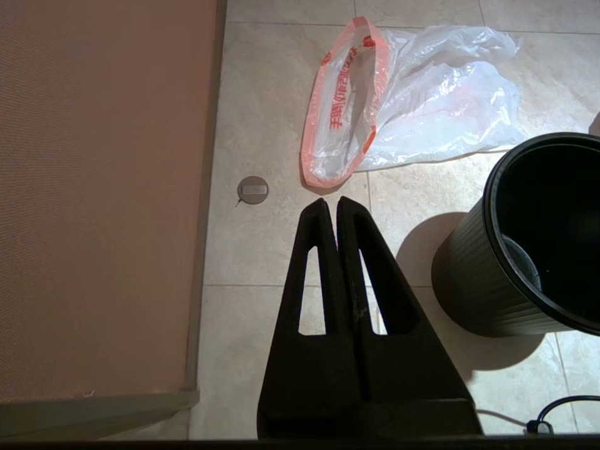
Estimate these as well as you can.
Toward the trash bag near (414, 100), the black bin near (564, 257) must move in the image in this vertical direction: up.
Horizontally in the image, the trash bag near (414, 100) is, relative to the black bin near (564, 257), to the left.
